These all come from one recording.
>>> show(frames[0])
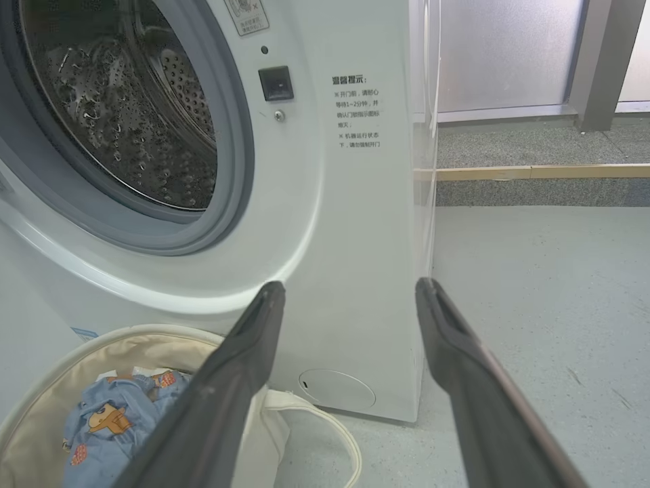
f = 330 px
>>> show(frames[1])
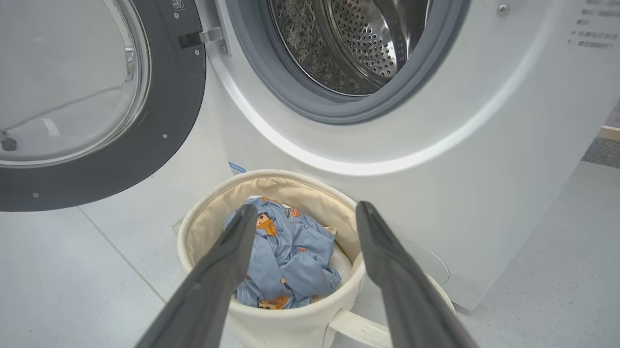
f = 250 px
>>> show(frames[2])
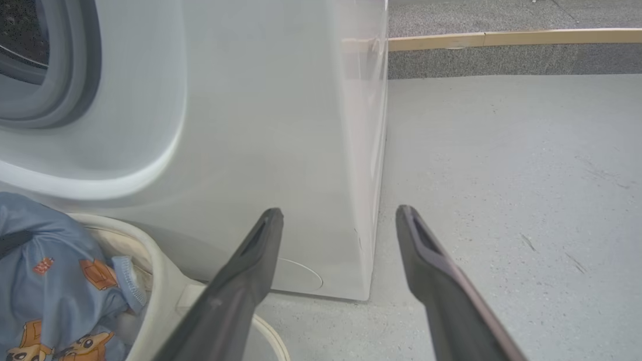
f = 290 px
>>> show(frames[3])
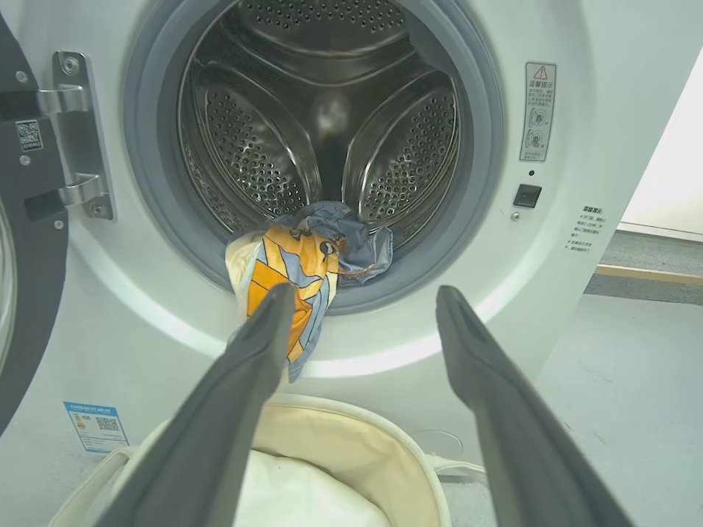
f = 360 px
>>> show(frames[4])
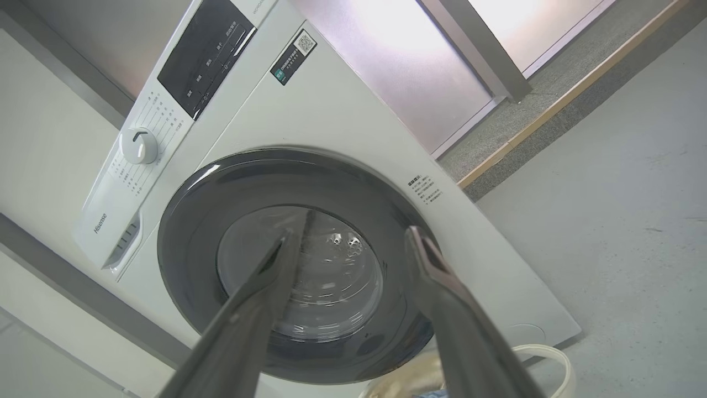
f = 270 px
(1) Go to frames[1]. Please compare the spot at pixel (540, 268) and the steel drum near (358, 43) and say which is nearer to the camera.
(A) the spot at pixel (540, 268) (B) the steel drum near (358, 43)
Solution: A
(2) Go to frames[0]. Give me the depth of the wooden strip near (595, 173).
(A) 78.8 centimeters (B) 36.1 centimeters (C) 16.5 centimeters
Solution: A
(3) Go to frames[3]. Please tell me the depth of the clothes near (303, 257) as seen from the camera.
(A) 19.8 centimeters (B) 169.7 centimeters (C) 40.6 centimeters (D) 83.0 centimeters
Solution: C
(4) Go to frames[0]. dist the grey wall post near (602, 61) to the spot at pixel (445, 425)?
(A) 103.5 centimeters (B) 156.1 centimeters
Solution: A
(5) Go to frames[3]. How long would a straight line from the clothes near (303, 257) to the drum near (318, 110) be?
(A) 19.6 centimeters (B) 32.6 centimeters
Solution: B
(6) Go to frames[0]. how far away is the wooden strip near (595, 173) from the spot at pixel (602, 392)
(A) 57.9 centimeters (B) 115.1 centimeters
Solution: A
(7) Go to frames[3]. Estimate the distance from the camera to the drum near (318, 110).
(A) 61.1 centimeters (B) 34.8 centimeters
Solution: A
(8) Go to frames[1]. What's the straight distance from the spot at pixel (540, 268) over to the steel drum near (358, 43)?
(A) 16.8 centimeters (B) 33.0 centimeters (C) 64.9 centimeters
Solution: C
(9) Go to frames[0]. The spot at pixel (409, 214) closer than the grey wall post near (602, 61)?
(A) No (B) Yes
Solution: B
